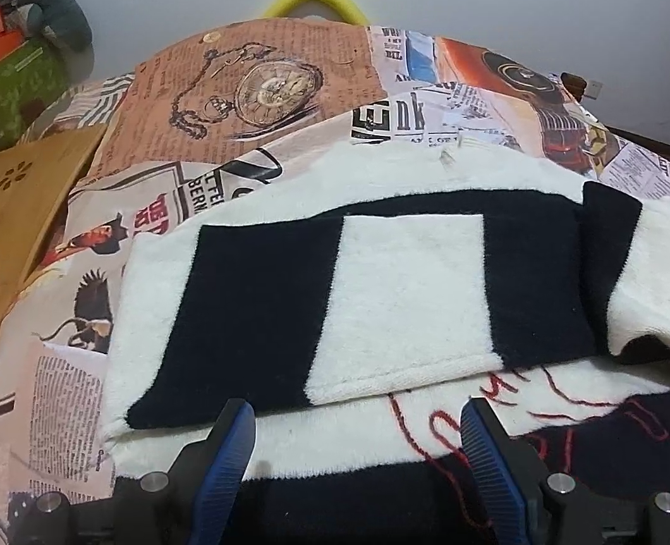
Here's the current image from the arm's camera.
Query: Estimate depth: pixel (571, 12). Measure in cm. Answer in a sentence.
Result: Pixel (571, 12) has a depth from the camera of 109.7 cm.
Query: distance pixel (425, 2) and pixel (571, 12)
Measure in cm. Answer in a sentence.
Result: The distance separating pixel (425, 2) and pixel (571, 12) is roughly 62.8 cm.
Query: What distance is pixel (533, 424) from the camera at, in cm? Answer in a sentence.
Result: The range from the camera to pixel (533, 424) is 16.2 cm.
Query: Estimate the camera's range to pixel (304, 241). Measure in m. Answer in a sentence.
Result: Seen from the camera, pixel (304, 241) lies at a depth of 0.261 m.
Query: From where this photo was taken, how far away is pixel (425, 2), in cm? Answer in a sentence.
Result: Along the camera's viewing axis, pixel (425, 2) is 114.4 cm out.
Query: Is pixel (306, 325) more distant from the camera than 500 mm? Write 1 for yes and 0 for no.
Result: 0
